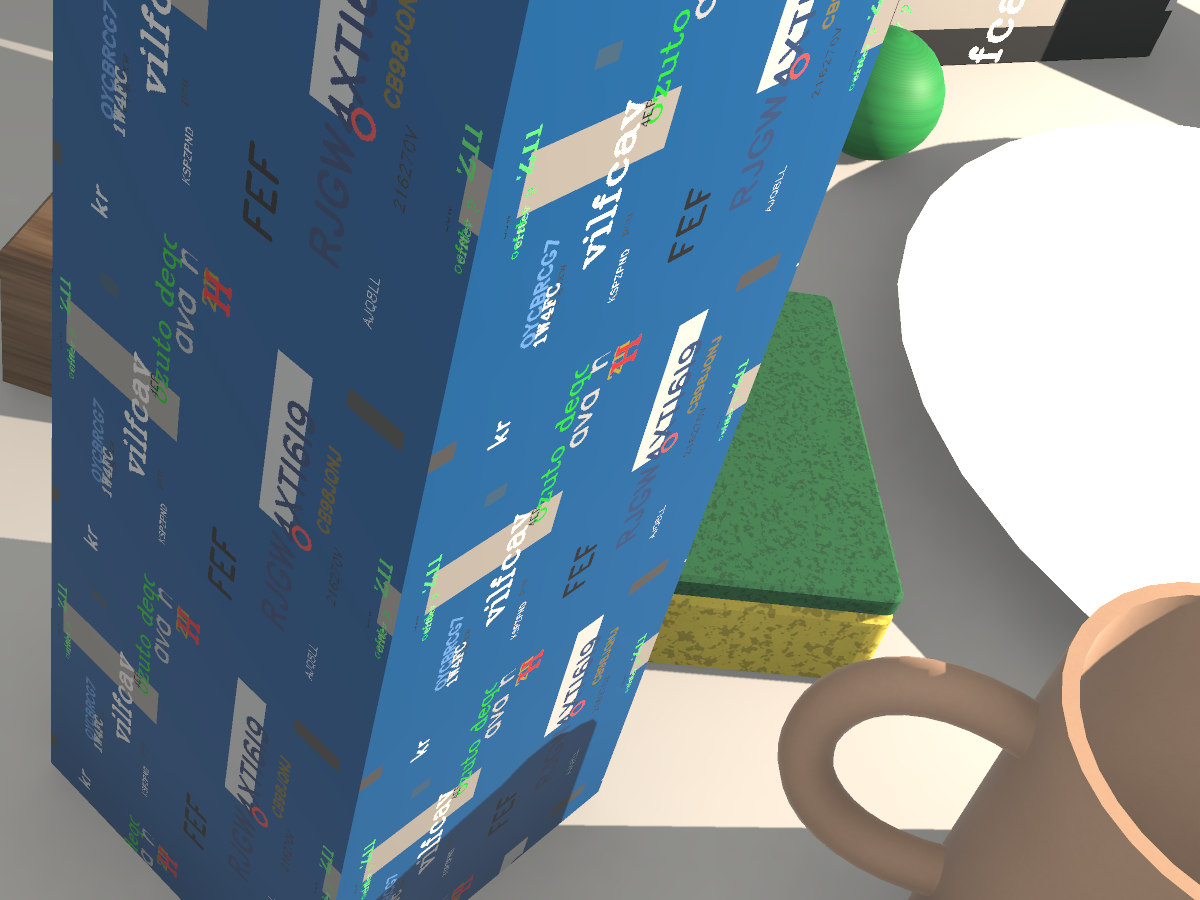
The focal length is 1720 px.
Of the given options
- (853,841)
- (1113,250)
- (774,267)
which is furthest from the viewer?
(1113,250)

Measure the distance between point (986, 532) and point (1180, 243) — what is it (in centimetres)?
15.2

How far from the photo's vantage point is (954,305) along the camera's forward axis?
17.81 inches

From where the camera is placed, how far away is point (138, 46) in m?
0.199

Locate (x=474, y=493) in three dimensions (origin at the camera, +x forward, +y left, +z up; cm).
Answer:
(20.9, 1.5, -0.5)

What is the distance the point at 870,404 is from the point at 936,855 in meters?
0.153

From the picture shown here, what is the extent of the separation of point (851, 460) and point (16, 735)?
0.181 metres

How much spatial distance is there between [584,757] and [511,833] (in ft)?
0.062

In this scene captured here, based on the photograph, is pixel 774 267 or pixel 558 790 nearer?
pixel 774 267

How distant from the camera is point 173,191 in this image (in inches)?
8.14

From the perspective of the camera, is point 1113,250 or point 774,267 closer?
point 774,267

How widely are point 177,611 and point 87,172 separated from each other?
6.9 cm

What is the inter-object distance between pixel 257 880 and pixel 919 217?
0.910 ft

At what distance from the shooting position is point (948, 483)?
0.424 metres

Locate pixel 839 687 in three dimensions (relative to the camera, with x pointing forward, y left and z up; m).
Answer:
(0.290, -0.040, -0.040)

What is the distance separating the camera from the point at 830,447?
37.9 cm

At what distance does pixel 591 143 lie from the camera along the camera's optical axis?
0.589ft

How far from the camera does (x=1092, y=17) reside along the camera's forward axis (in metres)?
0.587

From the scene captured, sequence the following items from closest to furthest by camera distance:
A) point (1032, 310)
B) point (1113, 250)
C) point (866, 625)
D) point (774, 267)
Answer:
point (774, 267)
point (866, 625)
point (1032, 310)
point (1113, 250)

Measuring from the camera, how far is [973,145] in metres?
0.544

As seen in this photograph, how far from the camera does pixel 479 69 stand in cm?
16.3

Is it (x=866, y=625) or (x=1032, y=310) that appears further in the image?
(x=1032, y=310)

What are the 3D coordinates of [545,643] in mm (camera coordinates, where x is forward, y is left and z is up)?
(261, 8, -29)
